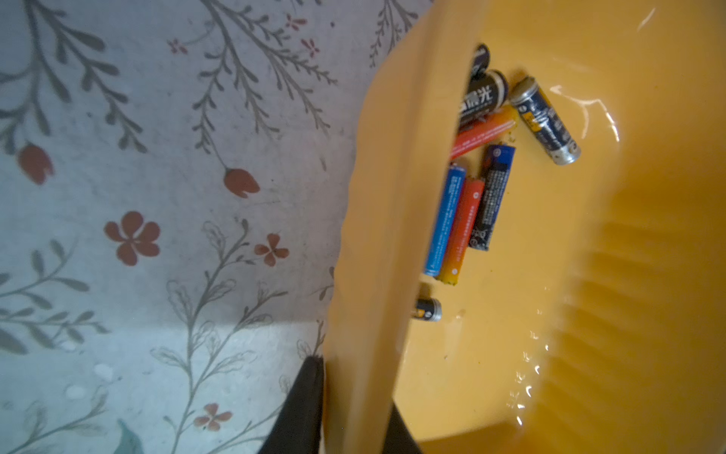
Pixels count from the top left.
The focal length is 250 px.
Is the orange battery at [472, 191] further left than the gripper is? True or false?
False
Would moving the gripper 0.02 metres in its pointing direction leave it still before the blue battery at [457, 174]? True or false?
True
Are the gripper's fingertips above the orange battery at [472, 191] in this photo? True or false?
False.
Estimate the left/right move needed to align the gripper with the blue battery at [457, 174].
Estimate: 4.6 centimetres right.
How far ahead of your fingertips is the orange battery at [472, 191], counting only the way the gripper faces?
Around 4.0 centimetres to go.
